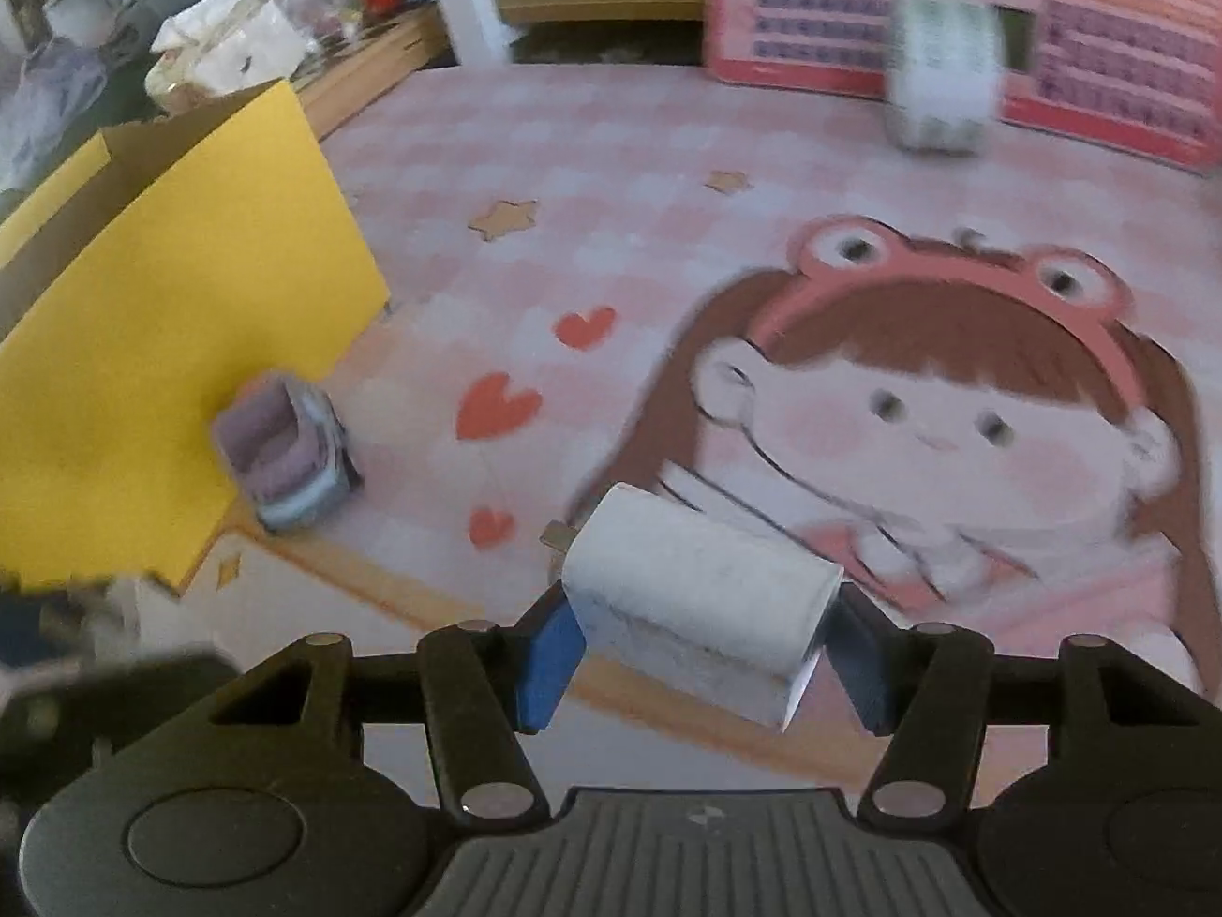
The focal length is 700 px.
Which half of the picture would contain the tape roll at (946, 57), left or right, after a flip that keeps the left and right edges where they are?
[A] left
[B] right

B

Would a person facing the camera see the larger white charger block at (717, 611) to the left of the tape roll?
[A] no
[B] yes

A

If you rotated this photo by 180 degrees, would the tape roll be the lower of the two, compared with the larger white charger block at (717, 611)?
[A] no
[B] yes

B

